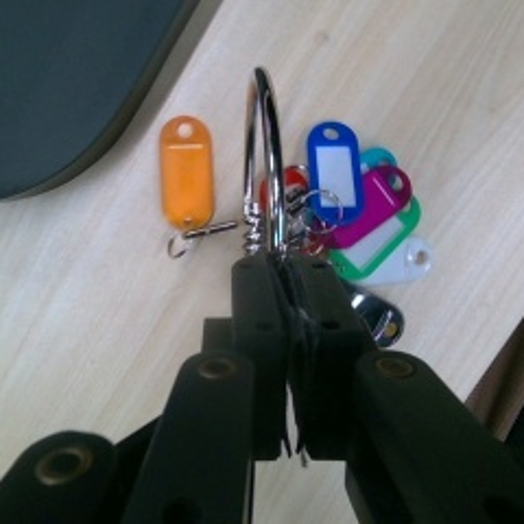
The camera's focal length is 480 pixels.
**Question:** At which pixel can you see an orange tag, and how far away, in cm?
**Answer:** (188, 171), 20.1 centimeters

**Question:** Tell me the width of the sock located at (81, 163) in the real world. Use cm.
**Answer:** I can't spot any sock.

